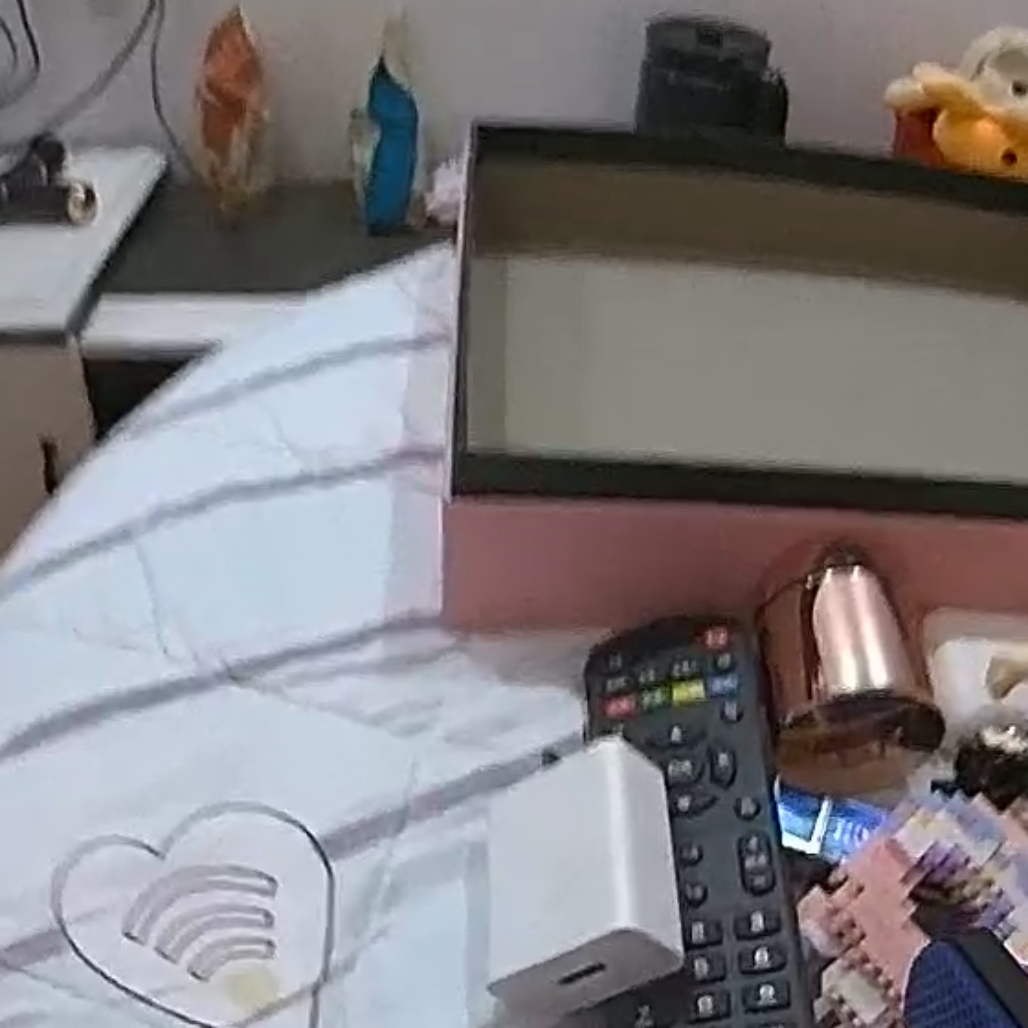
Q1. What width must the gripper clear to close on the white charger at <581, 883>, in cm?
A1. Somewhere near 4.1 centimeters.

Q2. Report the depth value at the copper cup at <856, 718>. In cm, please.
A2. Somewhere near 26.2 centimeters.

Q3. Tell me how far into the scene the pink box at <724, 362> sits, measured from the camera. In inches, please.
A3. The depth is 16.0 inches.

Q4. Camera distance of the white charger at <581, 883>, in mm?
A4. Looks like 228 millimeters.

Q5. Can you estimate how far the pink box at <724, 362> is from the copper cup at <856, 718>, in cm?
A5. Best guess: 18.8 centimeters.

